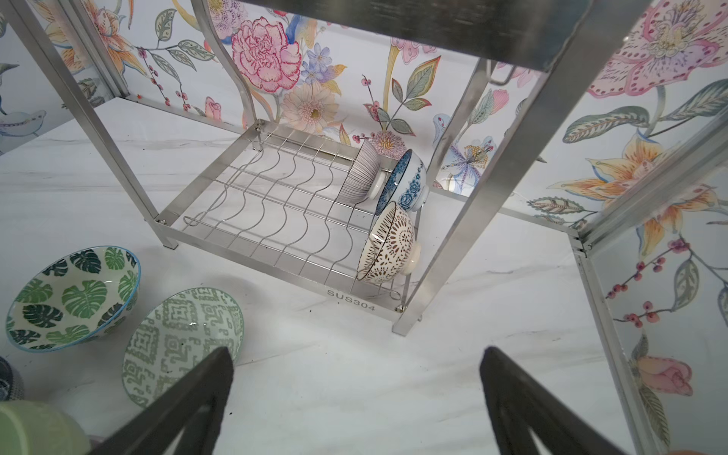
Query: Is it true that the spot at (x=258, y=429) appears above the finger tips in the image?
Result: No.
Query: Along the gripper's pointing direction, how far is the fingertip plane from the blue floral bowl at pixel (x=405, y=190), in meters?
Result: 0.294 meters more.
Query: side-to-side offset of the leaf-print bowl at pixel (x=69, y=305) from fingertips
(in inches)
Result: Best guess: 14.3 inches to the left.
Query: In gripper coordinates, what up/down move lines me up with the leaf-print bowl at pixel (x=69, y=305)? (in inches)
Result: In gripper coordinates, the vertical correction needed to align with the leaf-print bowl at pixel (x=69, y=305) is 6.2 inches down.
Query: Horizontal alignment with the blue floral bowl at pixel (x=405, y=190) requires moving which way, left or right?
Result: Going by the photo, right.
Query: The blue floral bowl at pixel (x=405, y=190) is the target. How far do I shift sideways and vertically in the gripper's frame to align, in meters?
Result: To line the gripper up with the blue floral bowl at pixel (x=405, y=190) in its own frame, it should move 0.081 meters to the right and 0.052 meters down.
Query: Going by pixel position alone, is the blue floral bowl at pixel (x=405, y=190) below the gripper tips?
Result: No.
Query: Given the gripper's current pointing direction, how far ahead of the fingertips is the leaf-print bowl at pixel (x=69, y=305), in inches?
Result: The leaf-print bowl at pixel (x=69, y=305) is 7.3 inches ahead.
